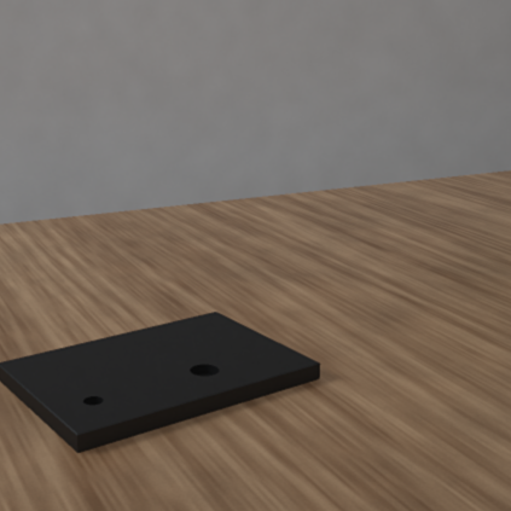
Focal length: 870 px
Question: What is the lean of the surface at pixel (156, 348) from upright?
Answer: 90 degrees

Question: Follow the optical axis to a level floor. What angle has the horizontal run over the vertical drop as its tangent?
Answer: 74 degrees

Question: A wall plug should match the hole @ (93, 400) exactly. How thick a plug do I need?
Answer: 0.9 centimeters

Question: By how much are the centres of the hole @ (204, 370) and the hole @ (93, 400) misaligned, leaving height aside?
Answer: 5.9 centimeters

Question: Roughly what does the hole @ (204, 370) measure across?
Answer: 1.4 centimeters

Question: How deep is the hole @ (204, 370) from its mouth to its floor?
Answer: 0.5 centimeters

